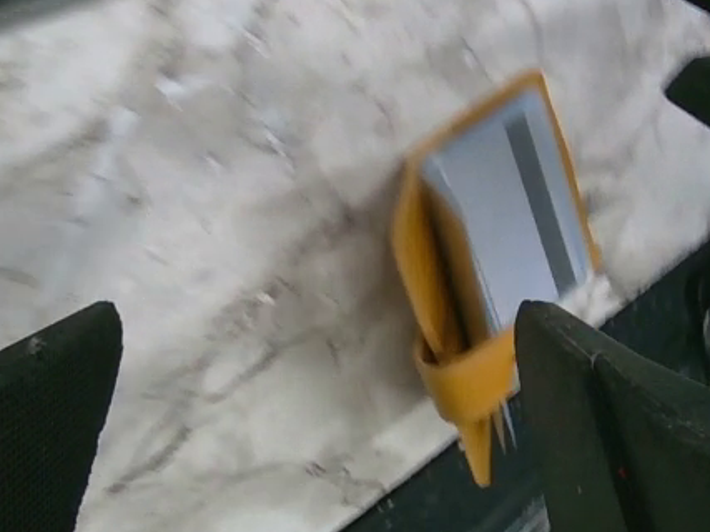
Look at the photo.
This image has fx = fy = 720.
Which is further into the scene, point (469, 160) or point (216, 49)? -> Point (469, 160).
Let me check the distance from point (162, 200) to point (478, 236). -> 13.2 centimeters.
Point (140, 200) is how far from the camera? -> 22.1 centimeters.
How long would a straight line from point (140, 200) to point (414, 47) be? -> 12.6 centimeters.
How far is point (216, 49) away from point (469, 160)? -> 11.3 centimeters.
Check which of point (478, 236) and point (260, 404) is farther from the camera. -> Point (478, 236).
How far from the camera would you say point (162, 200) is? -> 22.5 centimeters.
